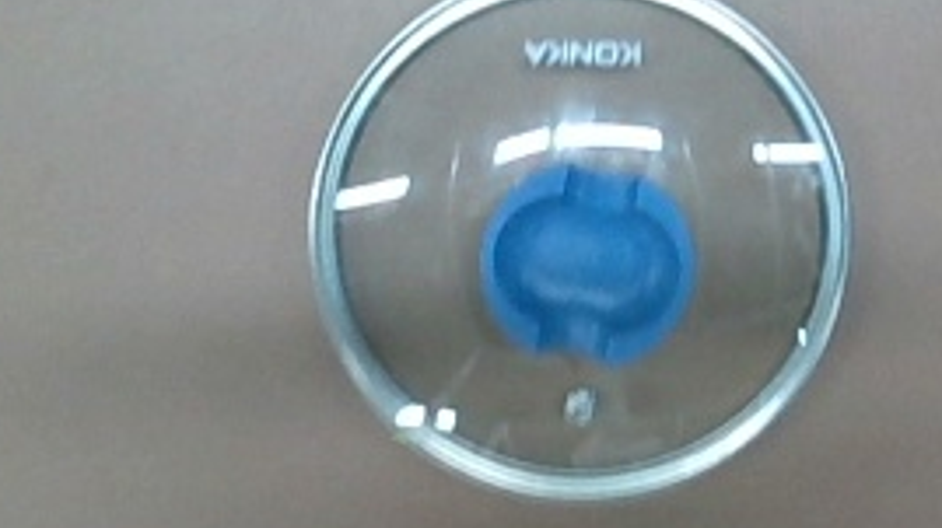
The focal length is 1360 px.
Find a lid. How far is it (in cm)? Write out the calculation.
Position in the image: (579, 284)
Opposite edges: (313, 232), (845, 232)
Size in the image = 845 − 313 = 532 px
True size ≈ 17.1 cm
Distance = focal length × true size ÷ size in the image = 1360 × 17.1 ÷ 532 = 43.7 cm
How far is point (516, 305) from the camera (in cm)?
40.4
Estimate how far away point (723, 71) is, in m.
0.43
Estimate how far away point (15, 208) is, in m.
0.43
